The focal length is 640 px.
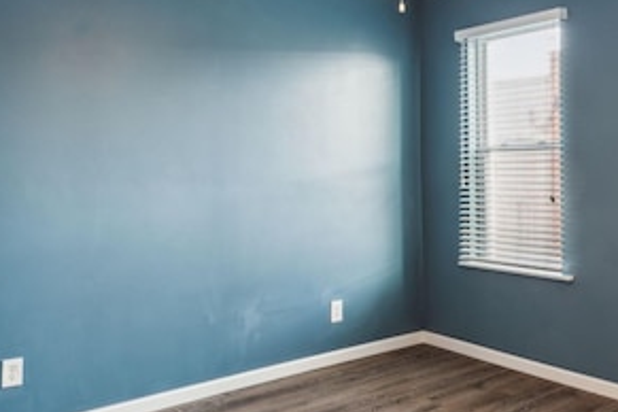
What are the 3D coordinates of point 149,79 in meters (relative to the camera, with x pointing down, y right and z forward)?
(-0.68, -0.82, 3.60)

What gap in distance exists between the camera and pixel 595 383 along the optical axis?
3532 mm

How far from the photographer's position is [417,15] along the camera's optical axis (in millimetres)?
4678

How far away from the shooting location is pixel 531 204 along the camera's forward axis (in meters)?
3.94

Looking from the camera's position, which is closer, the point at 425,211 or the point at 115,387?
the point at 115,387

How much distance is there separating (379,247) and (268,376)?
116 cm

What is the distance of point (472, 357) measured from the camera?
14.2ft

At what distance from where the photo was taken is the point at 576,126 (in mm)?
3604

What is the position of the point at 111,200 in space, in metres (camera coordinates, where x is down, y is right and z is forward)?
(-0.03, -0.98, 3.53)

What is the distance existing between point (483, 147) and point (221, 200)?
178 cm

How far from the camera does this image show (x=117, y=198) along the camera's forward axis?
3.54 meters

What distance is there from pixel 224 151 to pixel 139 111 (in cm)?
52

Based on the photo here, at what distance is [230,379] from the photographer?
390 cm

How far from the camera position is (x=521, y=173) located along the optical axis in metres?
4.02

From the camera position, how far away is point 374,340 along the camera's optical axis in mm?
4516

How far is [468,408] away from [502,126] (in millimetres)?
1839

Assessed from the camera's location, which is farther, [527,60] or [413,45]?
[413,45]

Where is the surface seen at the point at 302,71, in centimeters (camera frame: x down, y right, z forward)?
(-86, -2, 413)

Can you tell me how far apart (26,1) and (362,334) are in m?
2.78

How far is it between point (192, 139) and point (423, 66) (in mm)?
1871

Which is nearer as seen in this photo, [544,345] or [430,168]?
[544,345]
